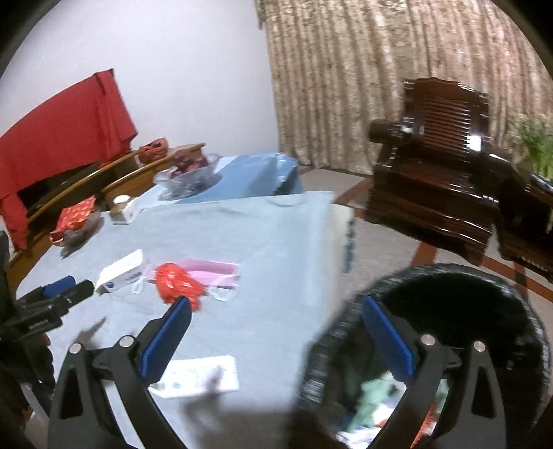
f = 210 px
Less than 90 centimetres between the lens and the point at (186, 144)? (yes/no)
Answer: No.
Camera-wise, the point at (383, 226) or the point at (454, 188), which is closer?
Answer: point at (454, 188)
which is nearer, the point at (238, 210) or the point at (128, 142)
Answer: point at (238, 210)
